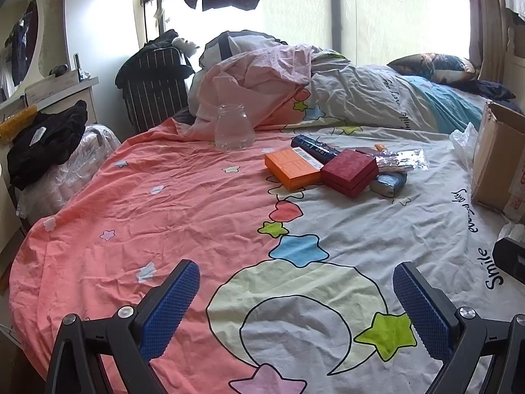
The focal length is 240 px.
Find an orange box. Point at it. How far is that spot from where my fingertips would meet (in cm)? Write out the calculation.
Where the fingertips would meet: pixel (295, 257), depth ≈ 13.1 cm
Orange box: pixel (295, 167), depth ≈ 39.1 cm
Ahead = object depth - fingertip depth = 39.1 - 13.1 = 26.0 cm
Right of the fingertips ≈ -0.1 cm
Down from the fingertips ≈ -8.2 cm
Straight-line distance = √(ahead² + right² + down²) = √(26.0² + (-0.1)² + (-8.2)²) = 27.3 cm
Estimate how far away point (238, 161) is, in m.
0.46
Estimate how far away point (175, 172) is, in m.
0.44
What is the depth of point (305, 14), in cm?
110.1
